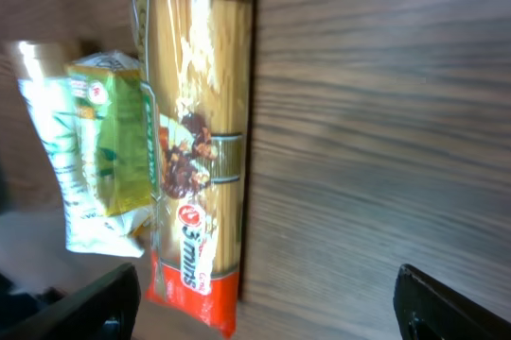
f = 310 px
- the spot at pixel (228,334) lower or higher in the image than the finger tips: lower
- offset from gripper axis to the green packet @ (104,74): 107mm left, 45mm up
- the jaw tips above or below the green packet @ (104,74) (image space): below
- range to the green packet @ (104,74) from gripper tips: 179mm
